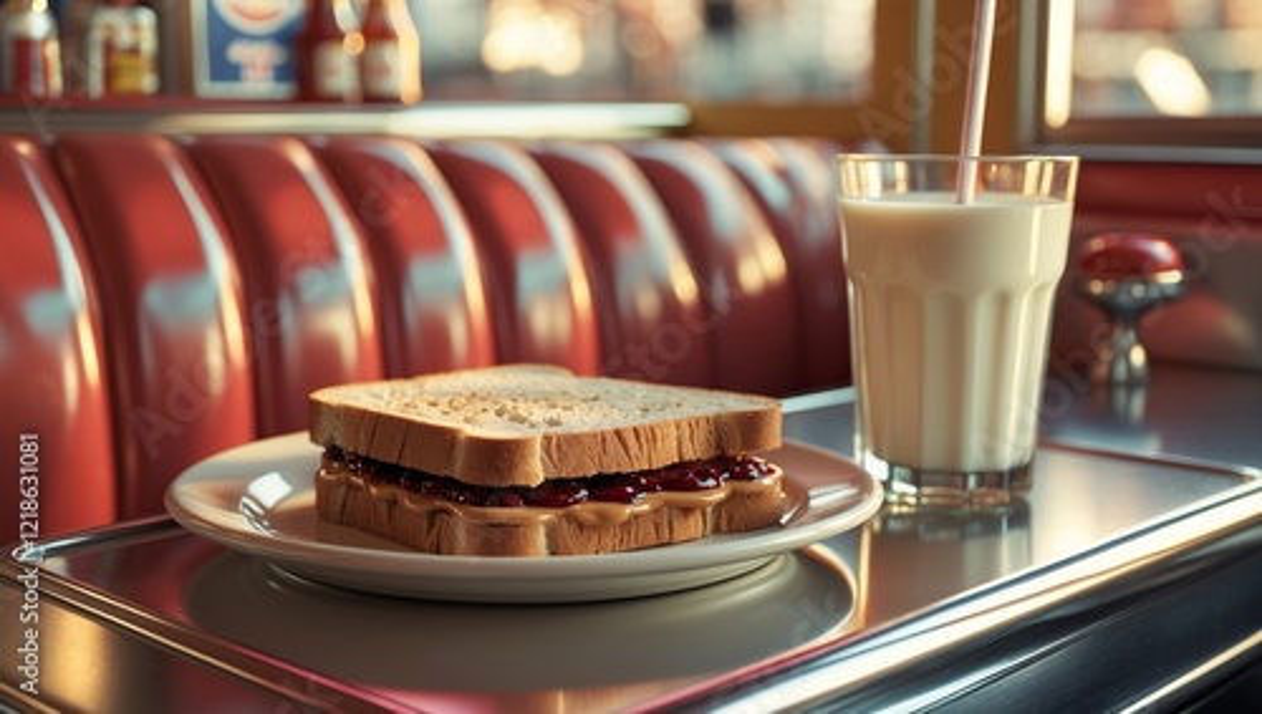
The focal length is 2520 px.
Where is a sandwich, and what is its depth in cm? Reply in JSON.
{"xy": [546, 462], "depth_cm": 76.3}
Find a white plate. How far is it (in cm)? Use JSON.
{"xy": [354, 558], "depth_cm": 72.6}
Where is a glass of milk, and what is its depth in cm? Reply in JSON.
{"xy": [952, 316], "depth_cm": 90.5}
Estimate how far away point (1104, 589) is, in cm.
79.9
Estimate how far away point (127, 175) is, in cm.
121.4
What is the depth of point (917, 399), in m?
0.917
